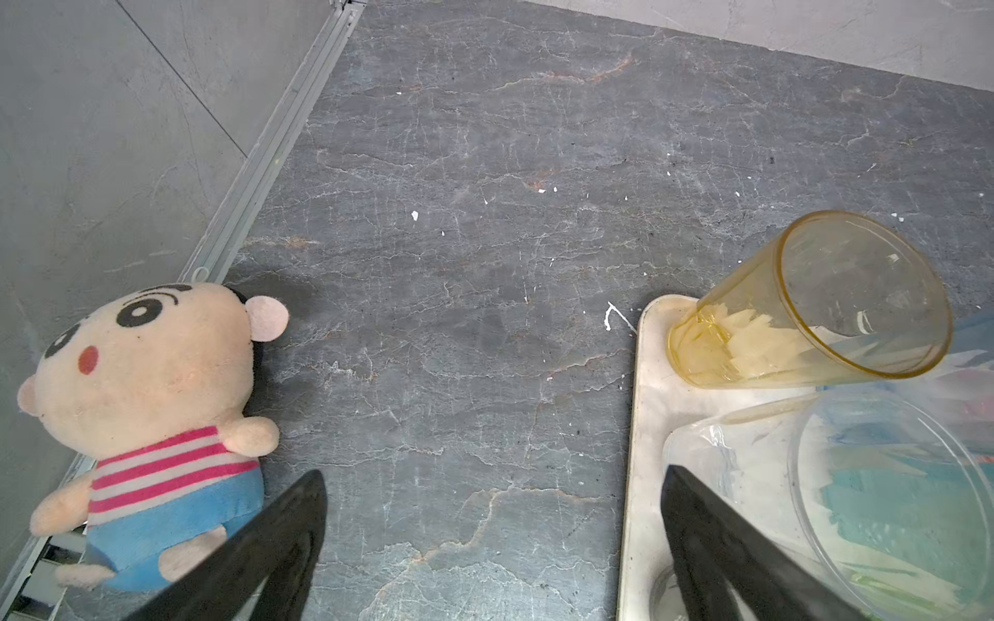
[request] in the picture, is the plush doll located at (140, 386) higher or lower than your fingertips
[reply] higher
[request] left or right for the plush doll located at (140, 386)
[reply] left
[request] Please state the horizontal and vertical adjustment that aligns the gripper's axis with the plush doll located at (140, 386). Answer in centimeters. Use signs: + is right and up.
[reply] (-20.2, -4.3)
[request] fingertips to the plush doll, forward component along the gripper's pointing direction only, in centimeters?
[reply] 9.2
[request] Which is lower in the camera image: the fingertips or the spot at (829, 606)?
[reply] the spot at (829, 606)
